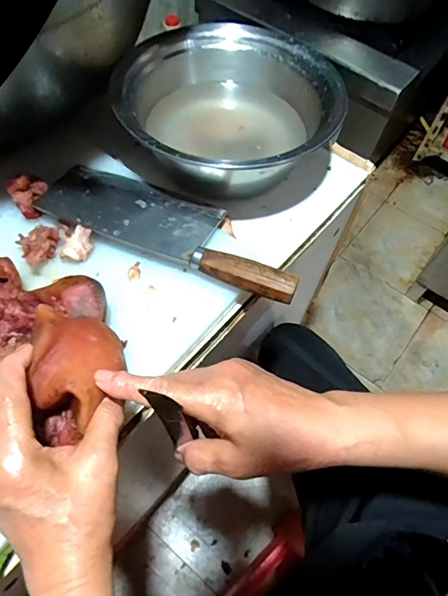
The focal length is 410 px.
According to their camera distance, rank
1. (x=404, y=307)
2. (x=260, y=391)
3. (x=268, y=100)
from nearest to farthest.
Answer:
(x=260, y=391) < (x=268, y=100) < (x=404, y=307)

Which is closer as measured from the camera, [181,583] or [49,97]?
[49,97]

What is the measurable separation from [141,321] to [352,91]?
3.245 ft

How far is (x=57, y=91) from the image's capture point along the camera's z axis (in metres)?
0.464

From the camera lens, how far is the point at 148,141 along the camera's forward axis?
415 millimetres

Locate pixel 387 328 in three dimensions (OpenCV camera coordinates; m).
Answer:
(0.463, 0.085, 1.169)

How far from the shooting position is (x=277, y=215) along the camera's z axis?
0.492m

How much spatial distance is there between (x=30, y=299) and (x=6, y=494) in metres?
0.180

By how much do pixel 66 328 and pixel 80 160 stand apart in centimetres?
29.0

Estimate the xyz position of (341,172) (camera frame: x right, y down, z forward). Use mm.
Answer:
(153, -162, 536)

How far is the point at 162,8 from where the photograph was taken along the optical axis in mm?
1448

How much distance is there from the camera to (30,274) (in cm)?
41.5

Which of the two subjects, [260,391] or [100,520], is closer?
[100,520]

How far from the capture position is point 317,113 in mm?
511

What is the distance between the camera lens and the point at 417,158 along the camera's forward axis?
1.473 metres

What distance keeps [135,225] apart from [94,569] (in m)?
0.302

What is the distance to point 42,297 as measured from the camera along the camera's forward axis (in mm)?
361

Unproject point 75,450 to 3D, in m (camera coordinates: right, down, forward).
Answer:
(-0.094, 0.097, 0.262)

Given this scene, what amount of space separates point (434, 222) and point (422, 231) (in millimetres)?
69

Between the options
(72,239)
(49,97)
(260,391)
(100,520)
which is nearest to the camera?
(100,520)

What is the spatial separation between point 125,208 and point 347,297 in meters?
0.876

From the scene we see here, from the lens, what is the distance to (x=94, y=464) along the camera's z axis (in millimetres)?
252

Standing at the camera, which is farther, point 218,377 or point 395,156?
point 395,156
